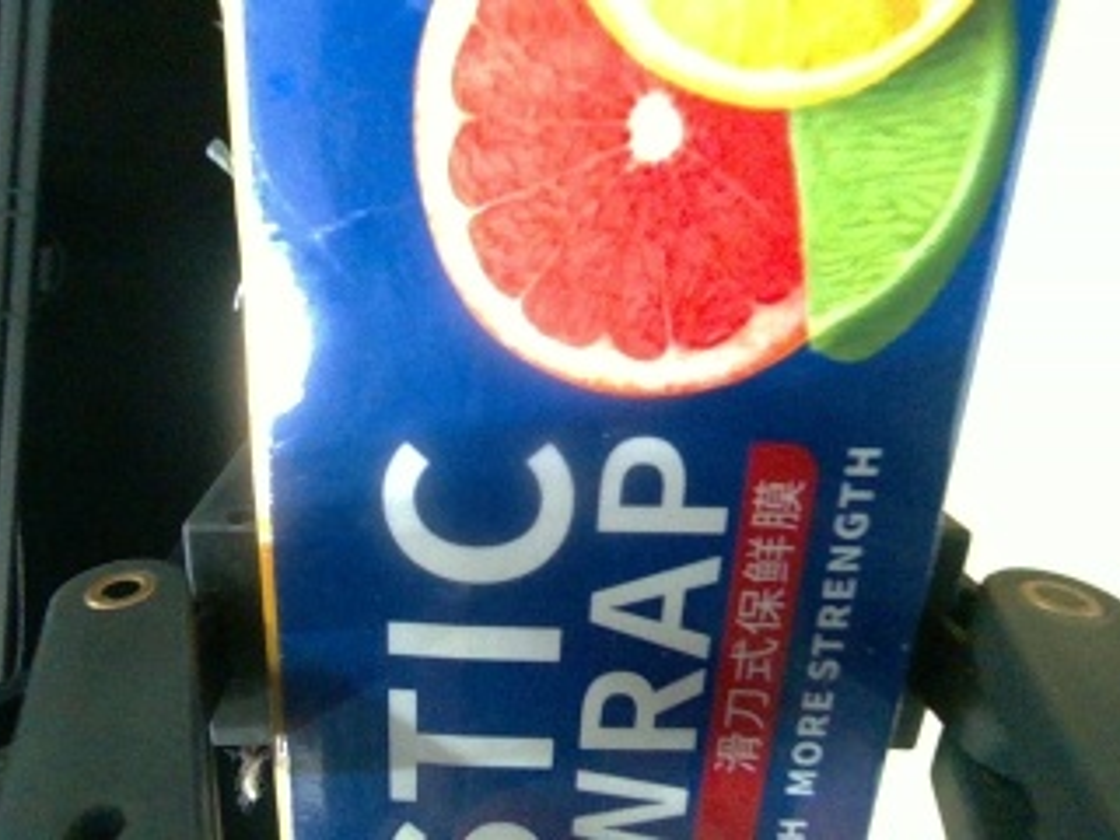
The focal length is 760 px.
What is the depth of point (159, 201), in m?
0.810
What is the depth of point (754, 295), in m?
0.061
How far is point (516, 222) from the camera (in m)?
0.060
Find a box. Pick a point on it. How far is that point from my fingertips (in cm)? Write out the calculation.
Where the fingertips would meet: pixel (520, 463), depth ≈ 11.2 cm
Box: pixel (617, 246), depth ≈ 6.0 cm
Forward = object depth − fingertip depth = 6.0 − 11.2 = -5.2 cm
Right of the fingertips ≈ 0.4 cm
Down from the fingertips ≈ -2.0 cm
Total distance = √(forward² + right² + down²) = √((-5.2)² + 0.4² + (-2.0)²) = 5.6 cm
